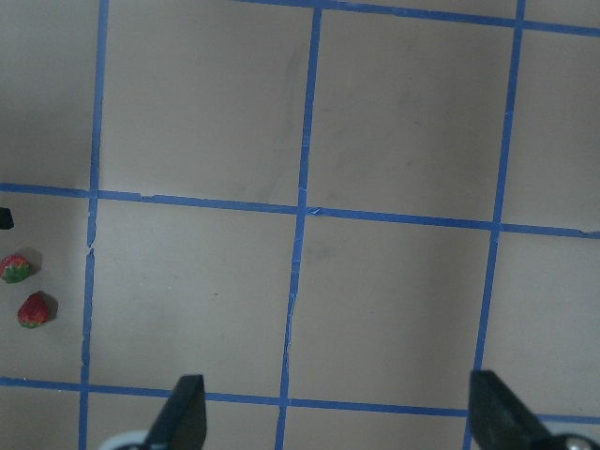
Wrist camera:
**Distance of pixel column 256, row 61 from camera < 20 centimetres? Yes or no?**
No

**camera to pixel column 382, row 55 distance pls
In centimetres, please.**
About 50.3 centimetres

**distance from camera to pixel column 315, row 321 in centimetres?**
About 53.2 centimetres

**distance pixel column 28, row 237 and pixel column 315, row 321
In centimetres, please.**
About 35.5 centimetres

